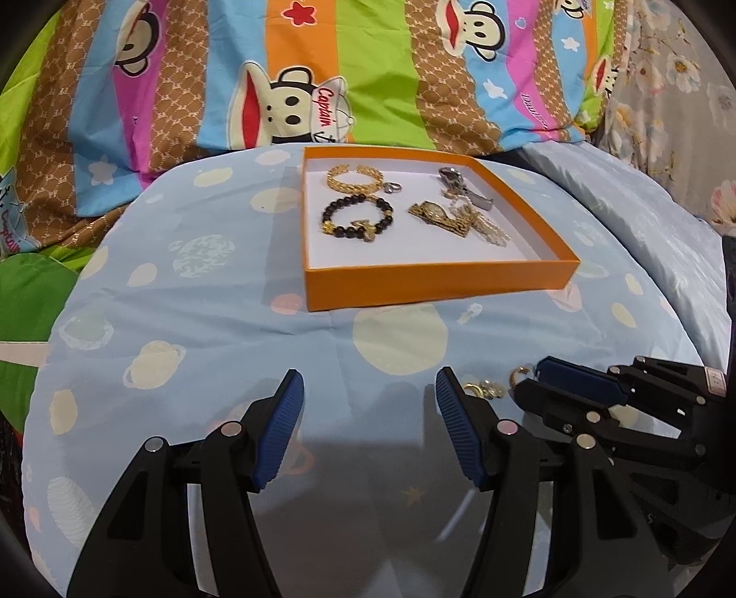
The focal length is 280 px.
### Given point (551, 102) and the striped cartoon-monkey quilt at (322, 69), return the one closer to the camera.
The striped cartoon-monkey quilt at (322, 69)

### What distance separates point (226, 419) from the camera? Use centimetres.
Roughly 11.4 centimetres

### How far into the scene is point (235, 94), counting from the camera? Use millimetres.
Roughly 340 millimetres

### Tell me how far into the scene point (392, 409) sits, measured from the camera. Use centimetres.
Roughly 12.8 centimetres

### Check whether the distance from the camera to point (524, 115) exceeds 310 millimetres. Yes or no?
Yes

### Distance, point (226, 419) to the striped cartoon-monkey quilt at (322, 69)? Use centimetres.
Roughly 51.8 centimetres

